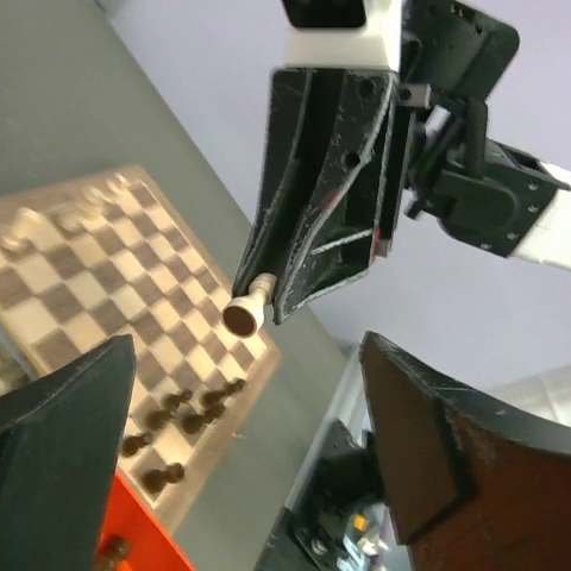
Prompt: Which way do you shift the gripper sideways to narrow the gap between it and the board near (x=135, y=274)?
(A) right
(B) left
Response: B

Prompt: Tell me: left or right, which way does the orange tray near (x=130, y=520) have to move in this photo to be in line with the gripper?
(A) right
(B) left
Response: A

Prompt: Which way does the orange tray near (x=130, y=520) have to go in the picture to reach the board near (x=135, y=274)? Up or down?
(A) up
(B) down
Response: A

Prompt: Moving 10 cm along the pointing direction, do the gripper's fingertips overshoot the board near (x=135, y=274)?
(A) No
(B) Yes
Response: A

